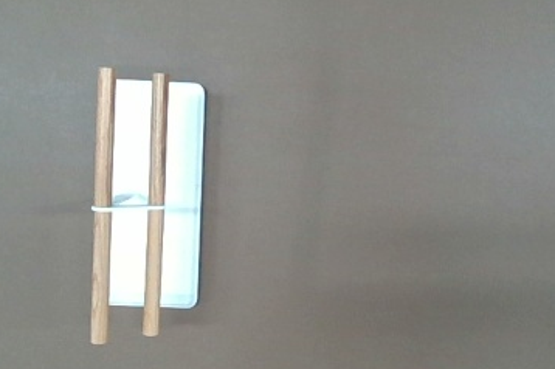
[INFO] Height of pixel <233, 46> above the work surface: 0 cm
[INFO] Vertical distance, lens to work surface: 65 cm
